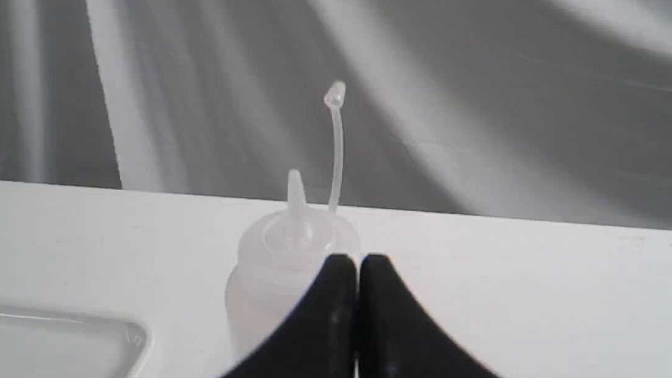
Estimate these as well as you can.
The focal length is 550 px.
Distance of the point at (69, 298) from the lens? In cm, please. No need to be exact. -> ~44 cm.
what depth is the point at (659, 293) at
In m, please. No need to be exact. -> ~0.47 m.
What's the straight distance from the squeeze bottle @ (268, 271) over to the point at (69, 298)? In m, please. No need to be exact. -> ~0.28 m.
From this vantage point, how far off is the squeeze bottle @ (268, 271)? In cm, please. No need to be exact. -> ~22 cm.
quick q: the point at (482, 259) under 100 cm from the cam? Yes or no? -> Yes.
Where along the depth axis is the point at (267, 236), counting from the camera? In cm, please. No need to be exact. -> ~24 cm.
